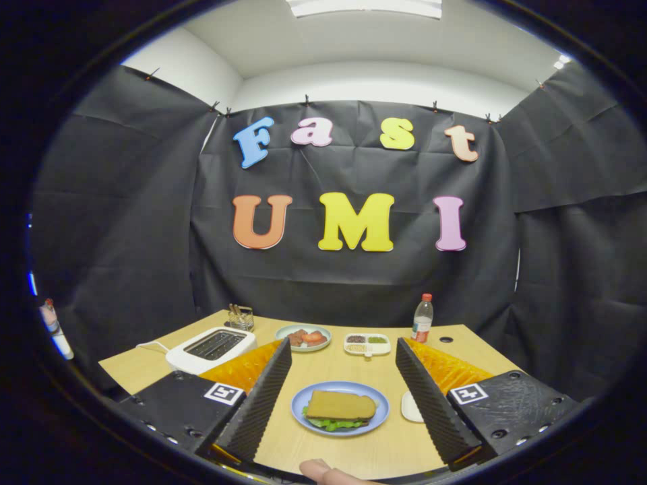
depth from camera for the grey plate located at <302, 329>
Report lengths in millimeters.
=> Approximately 782mm.
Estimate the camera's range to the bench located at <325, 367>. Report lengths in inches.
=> The bench located at <325, 367> sits about 20.7in away.
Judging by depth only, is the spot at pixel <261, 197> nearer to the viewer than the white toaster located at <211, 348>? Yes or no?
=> no
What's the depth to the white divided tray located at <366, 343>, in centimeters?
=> It's roughly 65.5cm from the lens.
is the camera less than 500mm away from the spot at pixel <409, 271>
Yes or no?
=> no
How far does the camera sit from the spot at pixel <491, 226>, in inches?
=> 34.1in or so.
